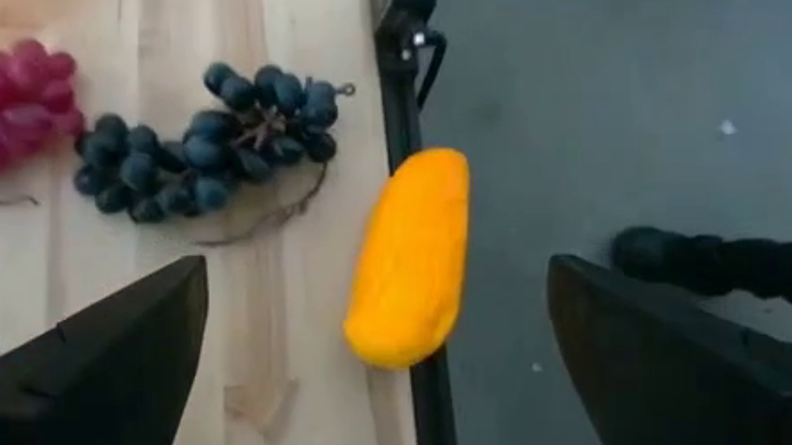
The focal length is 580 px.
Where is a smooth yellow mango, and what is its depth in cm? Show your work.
Pixel: (412, 258)
Opposite edges: (392, 368), (432, 148)
Span in the image = √((432 - 392)² + (368 - 148)²) = 224 px
True span ≈ 11.1 cm
Depth = focal length × true span / span in the image = 580 × 11.1 / 224 = 28.7 cm
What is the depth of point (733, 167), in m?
1.256
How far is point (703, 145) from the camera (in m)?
1.264
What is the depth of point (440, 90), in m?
1.239
